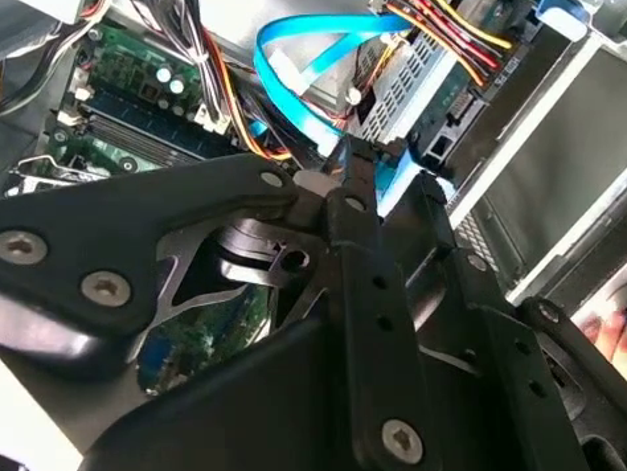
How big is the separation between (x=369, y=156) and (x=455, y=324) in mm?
56

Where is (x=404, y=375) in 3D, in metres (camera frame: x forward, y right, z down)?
(0.074, 0.013, 0.020)

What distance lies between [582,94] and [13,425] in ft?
0.914

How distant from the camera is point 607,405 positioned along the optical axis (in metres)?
0.096

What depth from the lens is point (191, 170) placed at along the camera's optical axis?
101 millimetres

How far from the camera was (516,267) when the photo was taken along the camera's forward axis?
0.852 ft

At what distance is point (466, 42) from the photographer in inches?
6.73

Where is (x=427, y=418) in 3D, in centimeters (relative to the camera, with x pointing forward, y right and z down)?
(6.9, 1.5, 2.4)

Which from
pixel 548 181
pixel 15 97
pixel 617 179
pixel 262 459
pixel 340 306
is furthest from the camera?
pixel 15 97

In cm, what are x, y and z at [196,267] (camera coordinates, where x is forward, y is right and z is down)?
(10.2, -2.2, 0.6)

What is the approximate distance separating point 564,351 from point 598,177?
0.153m

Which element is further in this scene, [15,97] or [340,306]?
[15,97]

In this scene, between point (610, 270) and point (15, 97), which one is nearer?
point (610, 270)

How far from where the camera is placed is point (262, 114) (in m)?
0.273

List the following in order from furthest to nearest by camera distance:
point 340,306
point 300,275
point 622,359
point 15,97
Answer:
point 622,359, point 15,97, point 300,275, point 340,306

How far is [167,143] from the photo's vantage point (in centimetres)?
30.9

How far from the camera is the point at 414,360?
78 mm

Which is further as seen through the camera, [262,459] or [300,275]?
[300,275]

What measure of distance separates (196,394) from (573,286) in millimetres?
186

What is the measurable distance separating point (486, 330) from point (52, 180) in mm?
309

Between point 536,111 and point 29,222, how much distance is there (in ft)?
0.561

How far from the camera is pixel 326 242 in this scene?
10.6cm

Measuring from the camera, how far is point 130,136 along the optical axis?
0.315 metres
